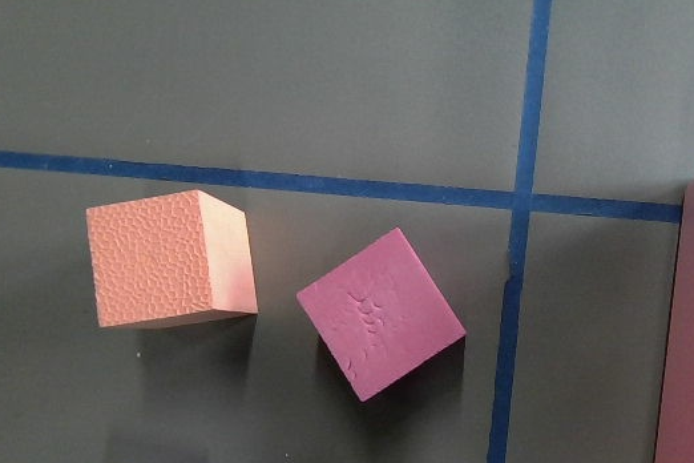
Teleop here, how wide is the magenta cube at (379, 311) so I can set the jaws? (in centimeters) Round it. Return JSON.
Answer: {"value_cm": 6}
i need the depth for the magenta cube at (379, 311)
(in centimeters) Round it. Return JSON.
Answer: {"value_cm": 29}
